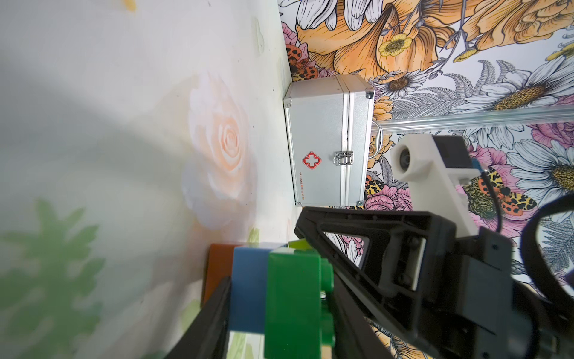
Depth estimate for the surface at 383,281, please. Approx. 11.8 cm.
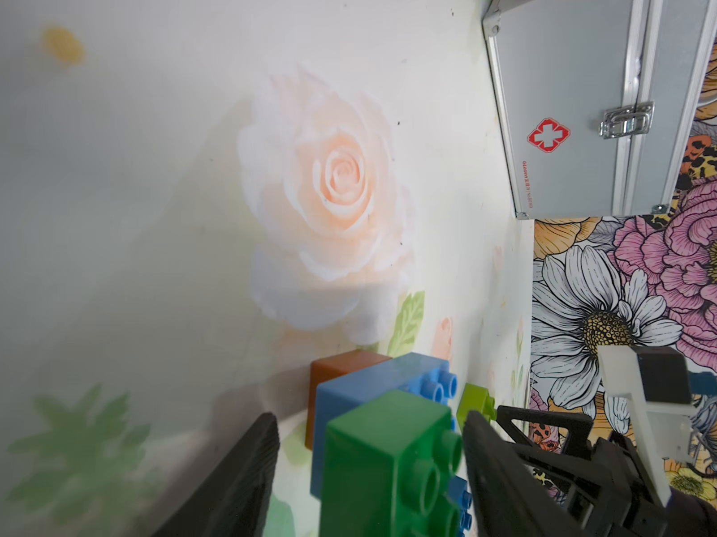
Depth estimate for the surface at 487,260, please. Approx. 31.3 cm.
